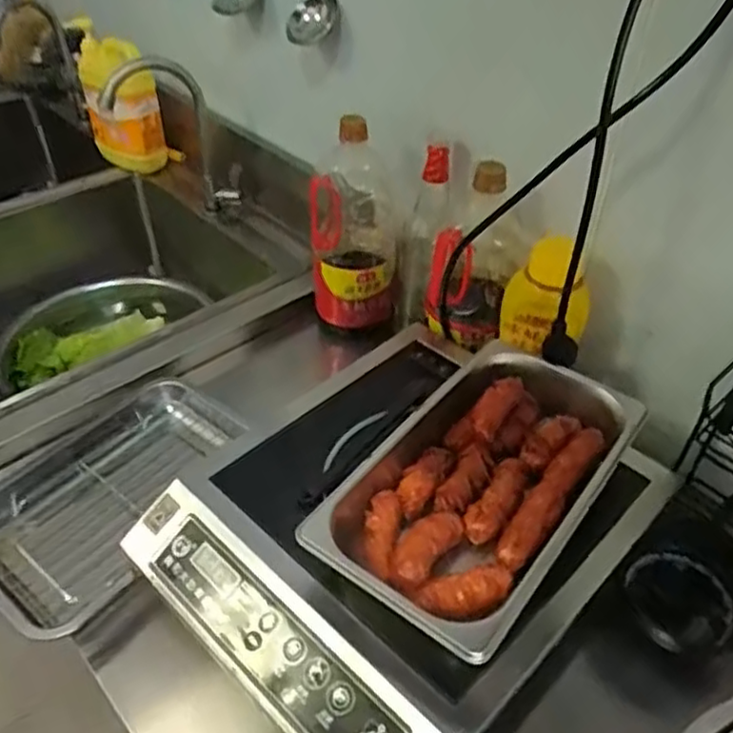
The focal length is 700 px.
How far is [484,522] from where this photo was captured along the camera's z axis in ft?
2.013

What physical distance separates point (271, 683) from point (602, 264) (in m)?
0.534

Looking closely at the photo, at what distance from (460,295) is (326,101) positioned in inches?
15.26

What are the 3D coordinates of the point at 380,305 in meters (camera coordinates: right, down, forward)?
(0.020, -0.087, 0.993)

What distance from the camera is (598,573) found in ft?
1.965

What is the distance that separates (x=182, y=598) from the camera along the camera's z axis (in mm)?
618

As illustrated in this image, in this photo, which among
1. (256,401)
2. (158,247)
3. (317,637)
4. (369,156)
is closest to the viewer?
(317,637)

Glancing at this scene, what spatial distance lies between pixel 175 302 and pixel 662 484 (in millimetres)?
982

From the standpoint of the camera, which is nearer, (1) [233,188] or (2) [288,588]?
(2) [288,588]

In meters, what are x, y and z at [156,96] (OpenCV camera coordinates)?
(-0.397, -0.511, 1.328)

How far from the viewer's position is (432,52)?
1.036 m

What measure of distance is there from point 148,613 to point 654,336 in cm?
61.3

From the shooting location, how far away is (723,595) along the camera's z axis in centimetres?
68.0

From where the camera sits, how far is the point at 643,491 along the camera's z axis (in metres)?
0.670

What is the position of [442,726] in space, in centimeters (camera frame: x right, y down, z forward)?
(5.4, 25.9, 50.4)

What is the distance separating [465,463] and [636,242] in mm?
296

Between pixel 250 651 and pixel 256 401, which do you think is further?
pixel 256 401

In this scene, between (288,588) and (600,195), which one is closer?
(288,588)

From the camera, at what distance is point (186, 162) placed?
1403 millimetres

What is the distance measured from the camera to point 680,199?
0.691 m

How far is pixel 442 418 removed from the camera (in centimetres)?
68.2

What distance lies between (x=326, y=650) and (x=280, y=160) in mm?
877

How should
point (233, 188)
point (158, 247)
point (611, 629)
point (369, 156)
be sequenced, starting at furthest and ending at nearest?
point (158, 247) > point (233, 188) > point (369, 156) > point (611, 629)
